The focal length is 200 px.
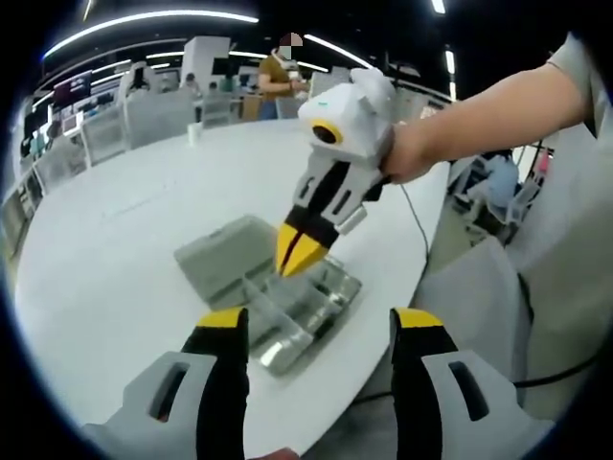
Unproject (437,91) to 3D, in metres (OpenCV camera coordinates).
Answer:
(3.232, -3.503, 3.827)

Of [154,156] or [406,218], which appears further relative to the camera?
[154,156]

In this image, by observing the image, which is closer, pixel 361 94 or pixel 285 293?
pixel 361 94

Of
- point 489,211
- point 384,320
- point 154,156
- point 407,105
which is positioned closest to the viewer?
point 384,320

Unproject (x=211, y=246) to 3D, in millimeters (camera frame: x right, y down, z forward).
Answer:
(-168, 37, 297)

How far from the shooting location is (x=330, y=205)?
18.7 centimetres

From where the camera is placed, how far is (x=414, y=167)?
197 mm

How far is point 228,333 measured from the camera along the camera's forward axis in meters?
0.08

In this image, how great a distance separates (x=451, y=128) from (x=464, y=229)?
2.69 meters

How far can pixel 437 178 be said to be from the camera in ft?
2.91

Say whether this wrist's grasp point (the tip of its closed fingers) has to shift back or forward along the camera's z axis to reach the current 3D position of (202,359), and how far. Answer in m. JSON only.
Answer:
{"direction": "back", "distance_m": 0.069}

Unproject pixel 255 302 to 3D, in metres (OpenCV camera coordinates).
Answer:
(-0.078, 0.102, 0.243)

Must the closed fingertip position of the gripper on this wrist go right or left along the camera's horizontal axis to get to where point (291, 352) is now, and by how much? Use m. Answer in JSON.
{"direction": "left", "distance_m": 0.026}

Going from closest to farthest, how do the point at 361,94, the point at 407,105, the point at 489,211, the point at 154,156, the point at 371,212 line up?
the point at 361,94
the point at 371,212
the point at 154,156
the point at 489,211
the point at 407,105

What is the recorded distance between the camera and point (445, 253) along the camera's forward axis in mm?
1711

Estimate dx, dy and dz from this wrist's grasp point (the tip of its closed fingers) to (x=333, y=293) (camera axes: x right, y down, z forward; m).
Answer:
(0.029, 0.052, 0.161)

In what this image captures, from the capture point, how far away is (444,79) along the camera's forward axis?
134.56 inches

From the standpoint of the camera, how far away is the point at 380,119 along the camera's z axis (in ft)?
0.47

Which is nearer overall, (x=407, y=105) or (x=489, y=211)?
(x=489, y=211)

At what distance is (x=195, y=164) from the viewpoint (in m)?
0.56

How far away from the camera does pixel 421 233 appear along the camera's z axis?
18.21 inches

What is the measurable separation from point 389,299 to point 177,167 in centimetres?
68.8

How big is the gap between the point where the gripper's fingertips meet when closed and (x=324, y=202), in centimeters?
10.9

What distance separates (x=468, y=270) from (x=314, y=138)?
281 millimetres

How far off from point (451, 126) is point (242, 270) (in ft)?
1.08

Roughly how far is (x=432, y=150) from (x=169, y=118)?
1.31m

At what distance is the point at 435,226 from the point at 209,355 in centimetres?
58.6
